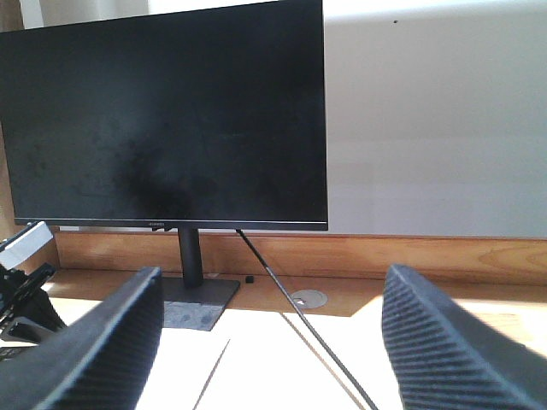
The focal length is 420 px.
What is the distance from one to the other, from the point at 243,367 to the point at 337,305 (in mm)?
212

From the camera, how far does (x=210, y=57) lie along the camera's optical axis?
23.26 inches

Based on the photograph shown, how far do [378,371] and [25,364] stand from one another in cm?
52.8

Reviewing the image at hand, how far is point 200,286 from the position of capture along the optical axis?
777 mm

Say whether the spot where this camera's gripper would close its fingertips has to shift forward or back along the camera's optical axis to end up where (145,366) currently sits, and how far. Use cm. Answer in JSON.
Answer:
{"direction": "back", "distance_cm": 2.3}

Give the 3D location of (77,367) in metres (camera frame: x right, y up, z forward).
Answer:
(-0.032, -0.028, 0.070)

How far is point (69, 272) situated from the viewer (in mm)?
913

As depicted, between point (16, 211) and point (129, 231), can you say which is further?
point (129, 231)

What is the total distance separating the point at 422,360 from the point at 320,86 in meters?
0.508

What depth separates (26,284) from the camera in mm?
495

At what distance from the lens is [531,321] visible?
61.5cm

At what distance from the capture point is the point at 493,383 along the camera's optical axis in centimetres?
6.8

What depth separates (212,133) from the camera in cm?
62.0

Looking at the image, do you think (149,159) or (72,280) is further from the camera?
(72,280)

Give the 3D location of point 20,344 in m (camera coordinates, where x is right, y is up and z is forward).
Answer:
(-0.307, -0.185, 0.519)

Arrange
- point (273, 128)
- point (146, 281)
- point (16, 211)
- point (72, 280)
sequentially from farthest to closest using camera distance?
point (72, 280) → point (16, 211) → point (273, 128) → point (146, 281)

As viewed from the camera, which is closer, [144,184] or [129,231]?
[144,184]

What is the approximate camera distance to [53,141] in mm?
694

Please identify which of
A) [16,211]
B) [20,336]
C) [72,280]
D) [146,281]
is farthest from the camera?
[72,280]

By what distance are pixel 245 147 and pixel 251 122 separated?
37mm

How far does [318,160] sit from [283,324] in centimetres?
25.5

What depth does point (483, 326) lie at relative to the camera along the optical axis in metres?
0.086

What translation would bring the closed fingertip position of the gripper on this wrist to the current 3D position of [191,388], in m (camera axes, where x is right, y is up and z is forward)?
(-0.096, -0.201, 0.383)

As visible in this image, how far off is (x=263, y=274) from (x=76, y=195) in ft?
1.196

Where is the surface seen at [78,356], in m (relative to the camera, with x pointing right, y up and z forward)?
(-0.033, -0.028, 0.073)

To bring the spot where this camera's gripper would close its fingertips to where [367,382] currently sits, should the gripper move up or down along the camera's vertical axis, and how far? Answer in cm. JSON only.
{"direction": "down", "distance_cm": 19.7}

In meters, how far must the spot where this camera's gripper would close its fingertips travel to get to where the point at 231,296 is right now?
0.628
